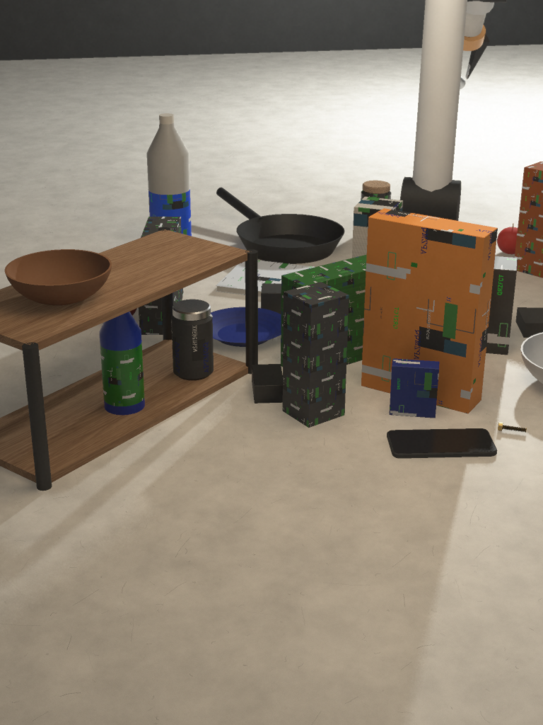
What is the distance between the camera and the box at 413,388 (meters)?
1.66m
Give me the depth of the phone at 441,443. (in meters)
1.59m
Find the distance between the pan at 285,234 and the camera. (in meters)
2.48m
In this picture, how far from the camera is the point at 442,164 (meters)?
2.13m
Tell me the distance from the viewpoint to the bottle at 169,174. (in meters)
2.22m
How much farther from the camera is the point at 95,247 than the point at 305,634 (meters)?
1.20m
